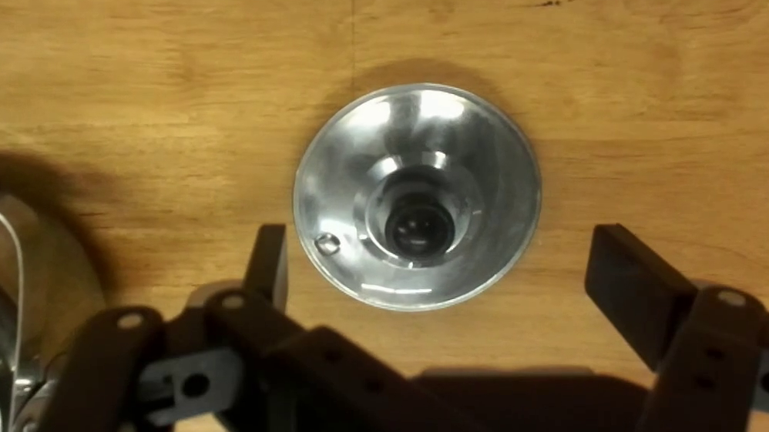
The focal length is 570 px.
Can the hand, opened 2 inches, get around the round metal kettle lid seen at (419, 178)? no
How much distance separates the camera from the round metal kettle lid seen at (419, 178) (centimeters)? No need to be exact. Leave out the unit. 21
